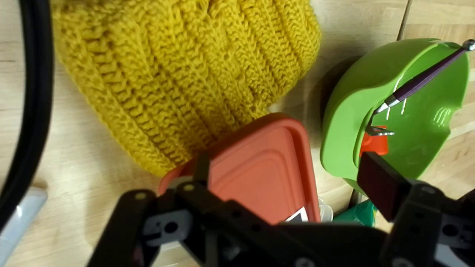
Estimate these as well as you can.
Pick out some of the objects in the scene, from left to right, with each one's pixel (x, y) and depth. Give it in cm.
white plastic object: [25, 212], 18.7 cm
yellow knitted cloth: [169, 80], 18.6 cm
orange plastic object: [265, 166], 20.9 cm
white plastic object: [326, 212], 31.8 cm
green plastic package: [363, 213], 45.5 cm
orange plastic object: [379, 145], 30.2 cm
purple handled utensil: [411, 86], 30.9 cm
green plastic bowl: [420, 123], 37.1 cm

